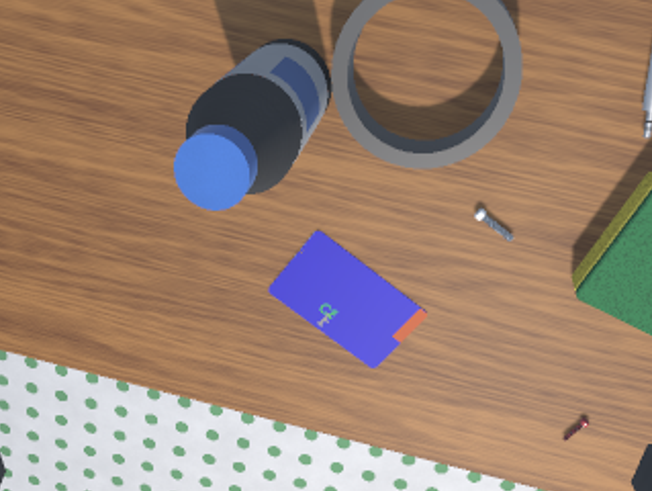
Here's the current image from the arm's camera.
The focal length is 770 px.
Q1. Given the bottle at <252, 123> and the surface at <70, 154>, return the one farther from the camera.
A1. I'd go with the surface at <70, 154>.

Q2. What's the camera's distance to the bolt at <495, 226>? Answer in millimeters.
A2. 437 millimeters.

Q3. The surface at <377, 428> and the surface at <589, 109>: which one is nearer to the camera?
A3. Pretty sure it's the surface at <589, 109>.

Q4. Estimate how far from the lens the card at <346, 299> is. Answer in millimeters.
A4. 474 millimeters.

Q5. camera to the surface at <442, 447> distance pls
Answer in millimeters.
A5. Roughly 507 millimeters.

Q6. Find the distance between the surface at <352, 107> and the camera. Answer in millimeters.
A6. Looks like 404 millimeters.

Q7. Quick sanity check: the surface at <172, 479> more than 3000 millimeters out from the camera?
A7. no

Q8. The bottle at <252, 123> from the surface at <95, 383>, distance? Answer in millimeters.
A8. About 1143 millimeters.

